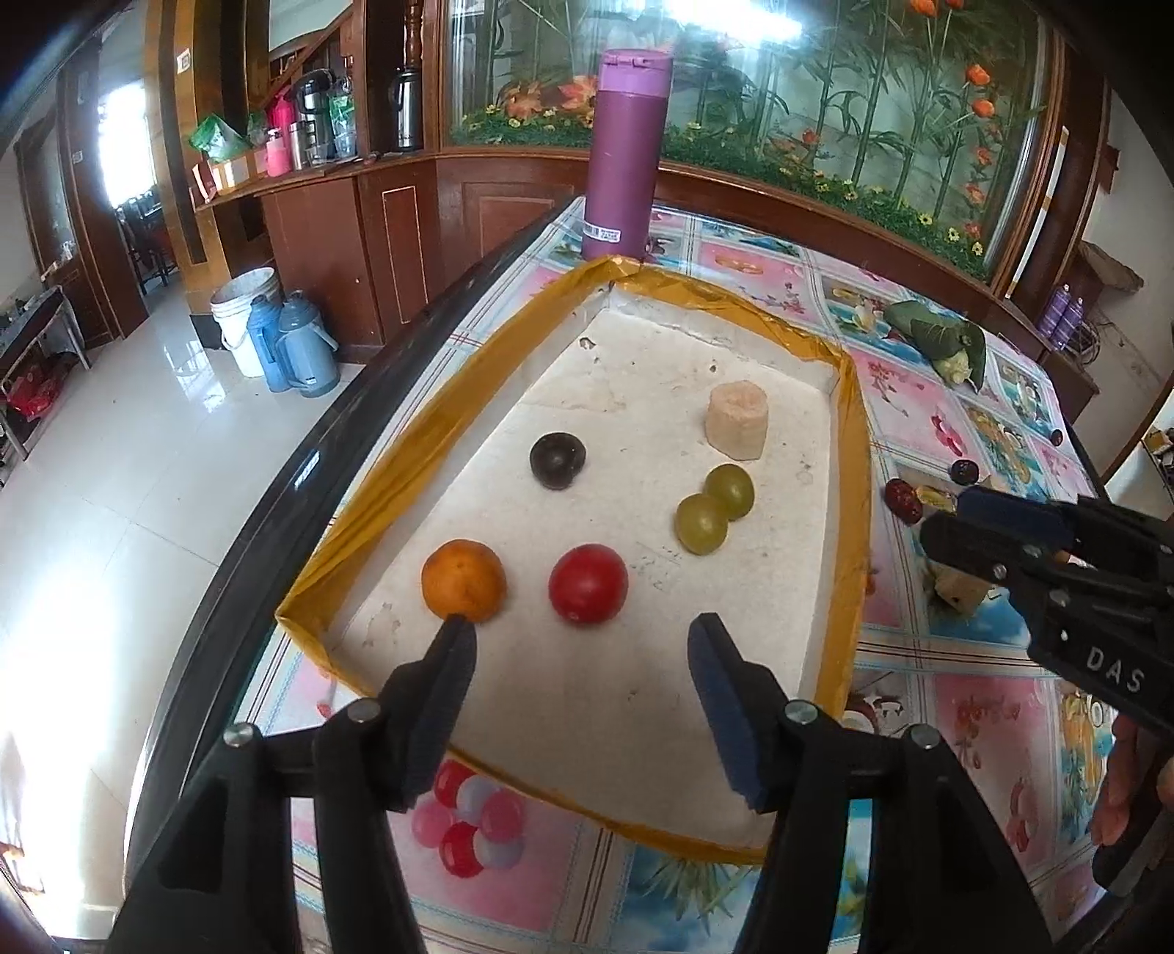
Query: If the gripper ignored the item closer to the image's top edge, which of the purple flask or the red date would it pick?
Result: the red date
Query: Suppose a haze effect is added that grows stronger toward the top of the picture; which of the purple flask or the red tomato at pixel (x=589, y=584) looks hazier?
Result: the purple flask
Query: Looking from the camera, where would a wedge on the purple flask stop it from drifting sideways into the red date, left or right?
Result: right
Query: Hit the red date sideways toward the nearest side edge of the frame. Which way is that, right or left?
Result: right
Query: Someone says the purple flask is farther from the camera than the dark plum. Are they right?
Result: yes
